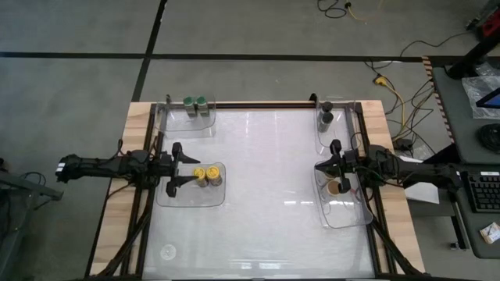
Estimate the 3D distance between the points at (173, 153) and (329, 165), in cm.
56.1
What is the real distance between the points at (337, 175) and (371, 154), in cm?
13.3
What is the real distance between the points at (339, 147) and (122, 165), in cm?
75.8
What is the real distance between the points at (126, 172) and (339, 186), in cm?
73.6
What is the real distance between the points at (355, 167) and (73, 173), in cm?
96.8
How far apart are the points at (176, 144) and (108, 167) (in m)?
0.24
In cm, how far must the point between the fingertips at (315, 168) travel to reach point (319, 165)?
1.6
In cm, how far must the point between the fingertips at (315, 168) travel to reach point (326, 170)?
4.1
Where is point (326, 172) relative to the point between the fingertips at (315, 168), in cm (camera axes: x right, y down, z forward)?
4.2, 1.4, -0.1
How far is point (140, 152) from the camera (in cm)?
79.0
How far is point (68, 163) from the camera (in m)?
0.84
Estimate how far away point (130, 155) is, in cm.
78.6
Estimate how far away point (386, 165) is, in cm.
82.6
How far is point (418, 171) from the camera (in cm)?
83.0
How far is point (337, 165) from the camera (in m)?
0.88
